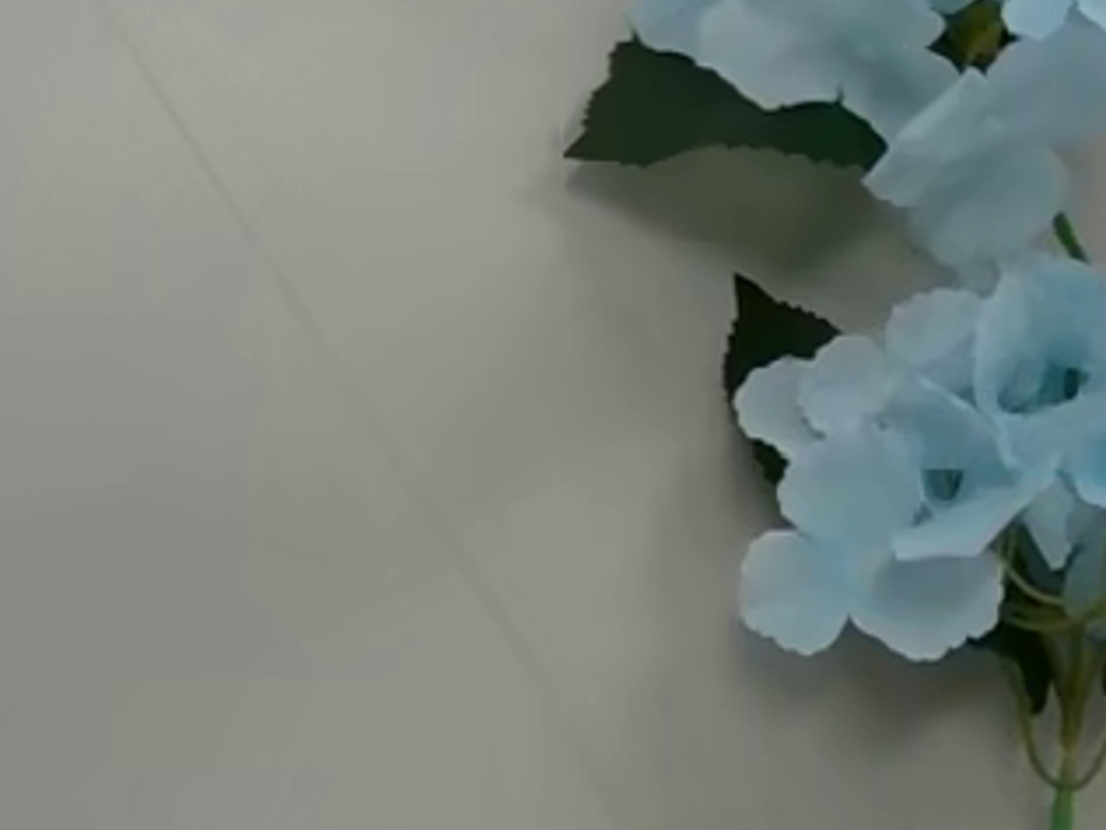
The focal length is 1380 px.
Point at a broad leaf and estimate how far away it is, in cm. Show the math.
Position in the image: (642, 110)
Edge pixels: (588, 98), (873, 129)
Span in pixels = √((873 − 588)² + (129 − 98)²) = 287 px
Real span ≈ 6.5 cm
Distance = focal length × real span / span in pixels = 1380 × 6.5 / 287 = 31.3 cm
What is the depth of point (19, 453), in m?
0.225
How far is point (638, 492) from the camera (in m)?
0.293
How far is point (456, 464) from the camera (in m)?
0.271
